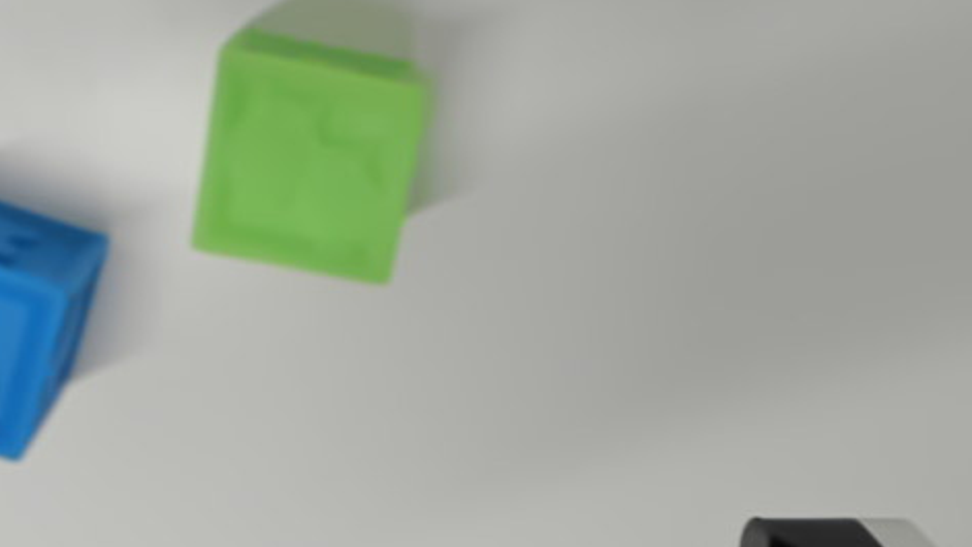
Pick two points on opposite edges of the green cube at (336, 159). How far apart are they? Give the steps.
Real size ≈ 5.4 cm
Edges: (209, 135), (414, 175)
Size in pixels = √((414 - 209)² + (175 - 135)²) = 209 px
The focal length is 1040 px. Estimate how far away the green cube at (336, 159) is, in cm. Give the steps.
Distance from the camera = focal length · real size / size in pixels = 1040 · 5.4 / 209 = 26.9 cm
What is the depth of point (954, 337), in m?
0.34
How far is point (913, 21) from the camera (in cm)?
30.9
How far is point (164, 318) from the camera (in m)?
0.34
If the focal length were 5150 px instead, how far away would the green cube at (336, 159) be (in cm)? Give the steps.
Distance from the camera = focal length · real size / size in pixels = 5150 · 5.4 / 209 = 133.1 cm
